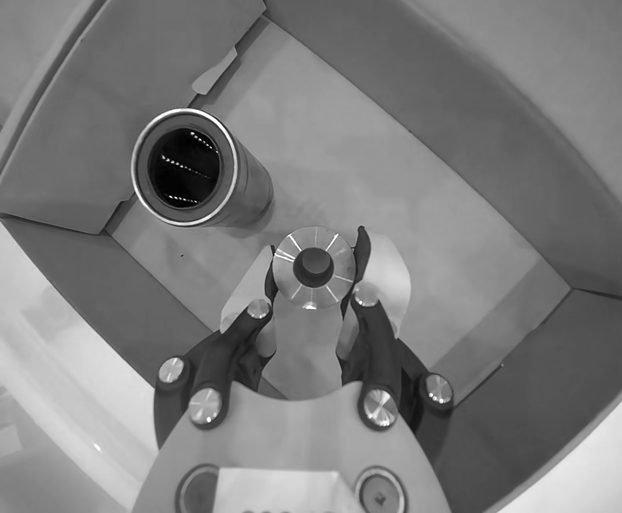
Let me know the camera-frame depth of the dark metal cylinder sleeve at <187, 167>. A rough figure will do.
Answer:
Roughly 112 mm
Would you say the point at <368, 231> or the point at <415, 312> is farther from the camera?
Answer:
The point at <415, 312>
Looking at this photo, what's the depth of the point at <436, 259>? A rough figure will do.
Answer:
Roughly 152 mm
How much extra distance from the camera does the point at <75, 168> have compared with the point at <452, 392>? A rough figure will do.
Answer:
Roughly 71 mm
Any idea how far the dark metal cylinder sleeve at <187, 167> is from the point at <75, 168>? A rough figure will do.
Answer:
Roughly 85 mm
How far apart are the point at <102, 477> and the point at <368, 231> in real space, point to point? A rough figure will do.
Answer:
Roughly 358 mm
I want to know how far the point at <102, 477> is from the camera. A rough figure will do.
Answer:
Roughly 209 mm
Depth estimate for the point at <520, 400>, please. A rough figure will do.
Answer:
Roughly 126 mm
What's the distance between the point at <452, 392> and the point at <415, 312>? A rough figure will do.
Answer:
Roughly 100 mm
